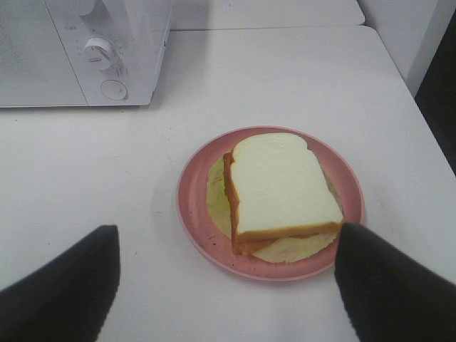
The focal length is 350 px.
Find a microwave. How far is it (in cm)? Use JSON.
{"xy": [72, 53], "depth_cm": 46.5}
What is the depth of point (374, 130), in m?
0.51
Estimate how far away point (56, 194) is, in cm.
44.6
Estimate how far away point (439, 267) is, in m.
0.37
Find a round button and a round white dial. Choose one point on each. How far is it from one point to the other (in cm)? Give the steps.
Round button: pixel (112, 89), depth ~ 50.8 cm
Round white dial: pixel (100, 56), depth ~ 44.9 cm
Offset across the image ~ 3.0 cm
Depth offset = 50.8 - 44.9 = 5.9 cm
Total distance = sqrt(offset across the image**2 + depth offset**2) = sqrt(3.0**2 + 5.9**2) = 6.6 cm
